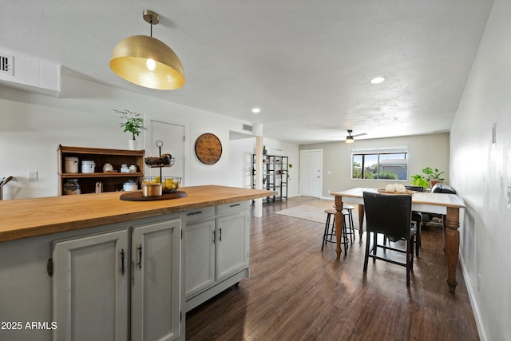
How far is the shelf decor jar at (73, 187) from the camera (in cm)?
260.7
